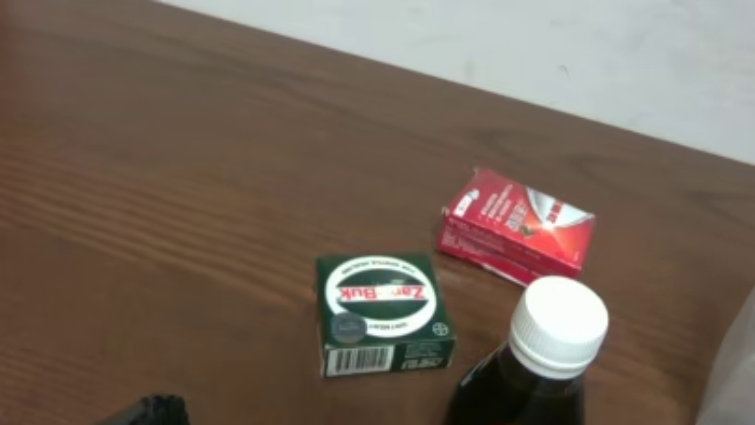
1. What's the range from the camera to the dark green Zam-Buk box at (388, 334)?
28.6 cm.
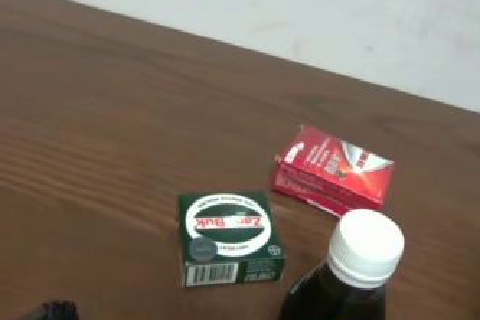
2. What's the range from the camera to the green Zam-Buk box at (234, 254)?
28.6 cm.
